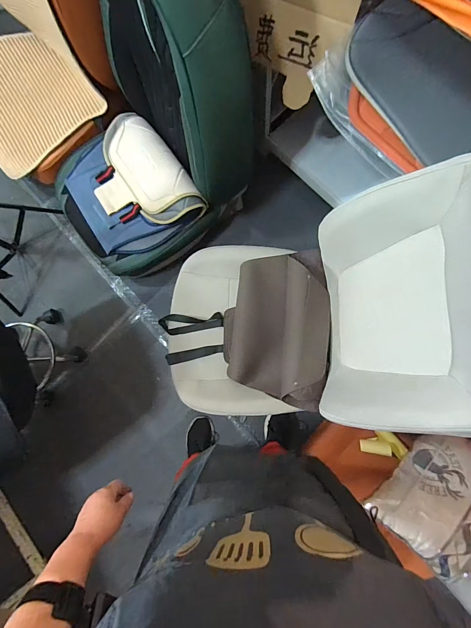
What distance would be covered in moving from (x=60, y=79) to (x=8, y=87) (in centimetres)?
18.3

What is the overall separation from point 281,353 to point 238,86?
26.32 inches

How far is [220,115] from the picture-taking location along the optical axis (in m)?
0.787

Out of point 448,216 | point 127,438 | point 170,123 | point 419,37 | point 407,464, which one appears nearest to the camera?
point 448,216

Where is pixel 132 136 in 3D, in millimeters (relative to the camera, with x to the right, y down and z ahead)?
(-344, -595, 1097)

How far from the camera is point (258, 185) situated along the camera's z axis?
1242 mm

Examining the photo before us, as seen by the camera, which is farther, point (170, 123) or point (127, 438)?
point (127, 438)

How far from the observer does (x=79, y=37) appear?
0.946 meters

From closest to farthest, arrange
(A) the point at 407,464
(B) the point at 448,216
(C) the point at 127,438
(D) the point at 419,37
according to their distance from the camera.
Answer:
1. (B) the point at 448,216
2. (D) the point at 419,37
3. (A) the point at 407,464
4. (C) the point at 127,438

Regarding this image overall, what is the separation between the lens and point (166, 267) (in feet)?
4.221

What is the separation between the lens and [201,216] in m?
1.114

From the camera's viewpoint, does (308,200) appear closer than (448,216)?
No

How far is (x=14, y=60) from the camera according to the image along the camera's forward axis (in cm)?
120.3

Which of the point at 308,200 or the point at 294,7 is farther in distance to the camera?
the point at 308,200

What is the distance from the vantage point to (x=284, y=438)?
1113mm

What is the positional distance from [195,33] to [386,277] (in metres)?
0.618

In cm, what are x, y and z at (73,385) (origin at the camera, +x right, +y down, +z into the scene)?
(-59.3, 26.1, 119.9)

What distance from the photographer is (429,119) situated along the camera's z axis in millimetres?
716

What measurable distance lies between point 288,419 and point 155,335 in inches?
22.88

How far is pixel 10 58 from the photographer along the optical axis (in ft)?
3.933

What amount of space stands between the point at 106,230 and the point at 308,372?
0.808 metres

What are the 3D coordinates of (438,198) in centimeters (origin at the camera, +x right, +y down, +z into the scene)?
(35.4, -20.1, 57.2)

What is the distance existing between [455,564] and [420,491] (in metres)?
0.161
